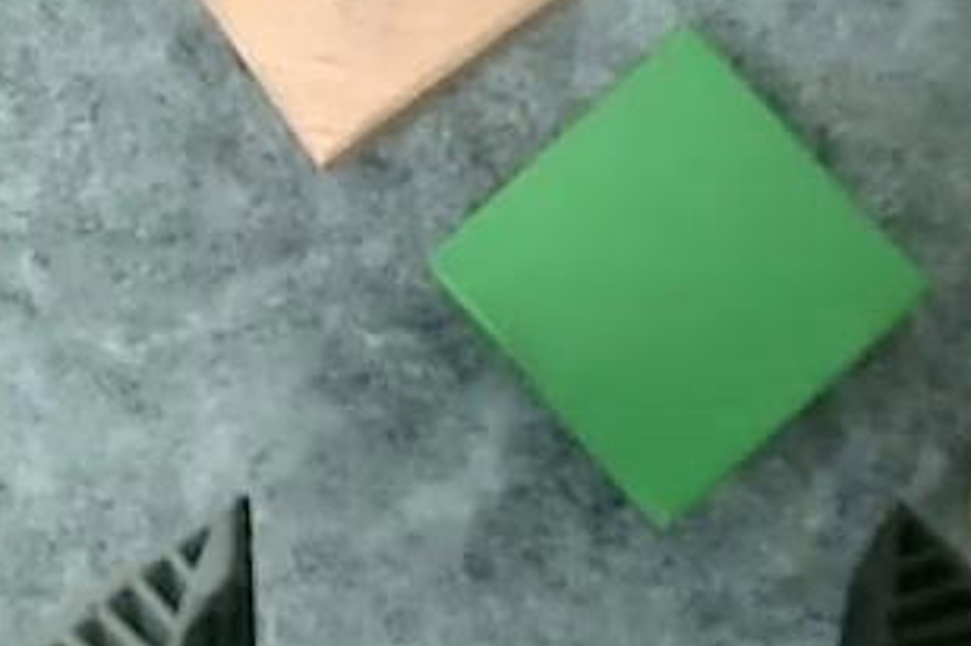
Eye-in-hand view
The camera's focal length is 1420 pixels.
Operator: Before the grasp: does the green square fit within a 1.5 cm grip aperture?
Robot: No.
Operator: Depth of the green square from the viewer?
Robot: About 14.1 cm.
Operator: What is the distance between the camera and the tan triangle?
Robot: 14.8 cm or so.
